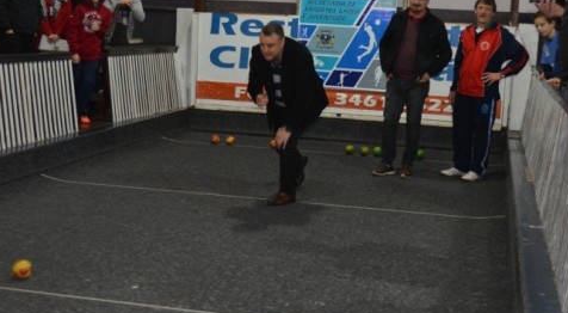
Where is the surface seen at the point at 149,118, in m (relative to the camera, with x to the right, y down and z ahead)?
(-1.68, -0.47, 10.59)

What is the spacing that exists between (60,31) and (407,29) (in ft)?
13.5

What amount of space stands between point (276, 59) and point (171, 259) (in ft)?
7.48

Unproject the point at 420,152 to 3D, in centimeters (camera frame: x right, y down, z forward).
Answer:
(161, -5, 1001)

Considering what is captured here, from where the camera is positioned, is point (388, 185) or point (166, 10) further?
point (166, 10)

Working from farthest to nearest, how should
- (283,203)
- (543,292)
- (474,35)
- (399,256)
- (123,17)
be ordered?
(123,17)
(474,35)
(283,203)
(399,256)
(543,292)

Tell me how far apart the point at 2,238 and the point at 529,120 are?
6059 mm

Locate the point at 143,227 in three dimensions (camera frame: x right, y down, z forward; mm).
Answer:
(-1010, 511, 6091)

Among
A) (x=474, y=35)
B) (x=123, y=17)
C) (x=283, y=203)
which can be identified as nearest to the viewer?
(x=283, y=203)

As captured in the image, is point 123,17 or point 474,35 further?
point 123,17

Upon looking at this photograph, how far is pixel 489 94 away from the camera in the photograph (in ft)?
27.9

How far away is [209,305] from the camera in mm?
4435

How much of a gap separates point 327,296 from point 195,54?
25.1 ft

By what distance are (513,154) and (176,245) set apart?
4471 millimetres

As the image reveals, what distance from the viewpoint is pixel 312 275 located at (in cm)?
509

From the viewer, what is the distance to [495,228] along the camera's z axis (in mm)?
6573

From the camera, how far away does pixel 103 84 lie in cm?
1078

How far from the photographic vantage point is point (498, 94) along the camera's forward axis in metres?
8.55

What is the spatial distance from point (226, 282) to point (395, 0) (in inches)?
265

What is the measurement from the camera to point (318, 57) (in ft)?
36.8

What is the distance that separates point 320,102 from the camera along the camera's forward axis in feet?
23.7

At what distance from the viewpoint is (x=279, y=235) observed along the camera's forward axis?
6029 mm

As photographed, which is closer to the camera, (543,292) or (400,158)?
(543,292)
